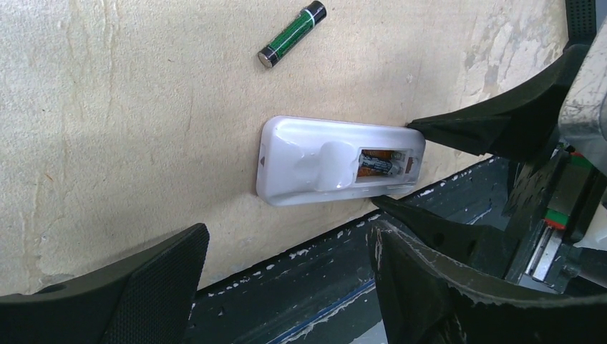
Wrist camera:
Depth-wise, which is further back, pixel (139, 180) or pixel (528, 25)?
pixel (528, 25)
how far away is pixel (80, 212) from the camera in this shot
Answer in centimetres. Leave out the unit.
12.9
Check which of pixel (253, 36) and pixel (139, 75) is farther from the camera.
pixel (253, 36)
Is pixel (61, 47) in front of pixel (217, 94), as seen from the camera?
yep
I'm wondering how far pixel (528, 25) is from pixel (61, 47). Answer in centimetres. Leave out the unit.
38.0
Distance from pixel (139, 75) to pixel (217, 94), in centimetres? Leave out the unit.
3.4
